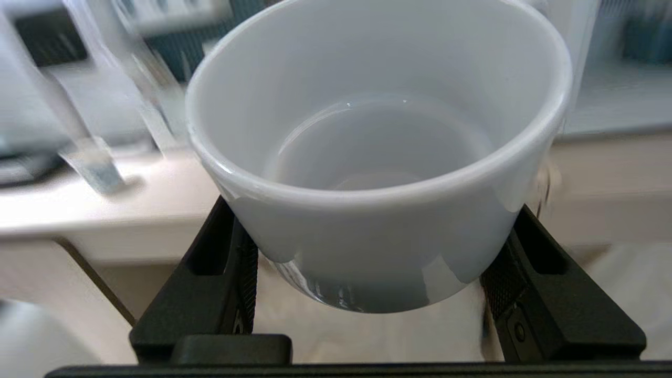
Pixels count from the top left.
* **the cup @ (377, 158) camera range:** 12.8 cm
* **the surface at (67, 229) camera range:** 61.6 cm
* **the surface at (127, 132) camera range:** 84.7 cm
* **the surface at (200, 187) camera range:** 65.1 cm
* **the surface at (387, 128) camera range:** 12.7 cm
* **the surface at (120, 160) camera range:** 78.8 cm
